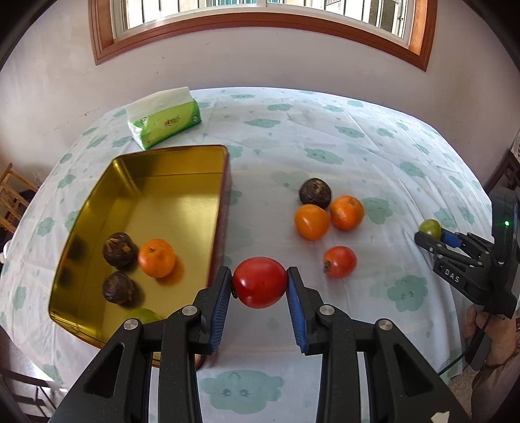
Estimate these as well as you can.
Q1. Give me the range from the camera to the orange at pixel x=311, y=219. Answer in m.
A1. approximately 0.195 meters

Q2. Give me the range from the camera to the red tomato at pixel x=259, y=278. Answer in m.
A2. approximately 0.104 meters

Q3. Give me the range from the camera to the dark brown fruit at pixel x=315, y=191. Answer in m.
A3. approximately 0.225 meters

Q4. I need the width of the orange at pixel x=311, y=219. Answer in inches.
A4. approximately 1.5 inches

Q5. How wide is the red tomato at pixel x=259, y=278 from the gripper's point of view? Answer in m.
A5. approximately 0.030 meters

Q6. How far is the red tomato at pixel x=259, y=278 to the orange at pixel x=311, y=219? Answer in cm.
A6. approximately 11.0 centimeters

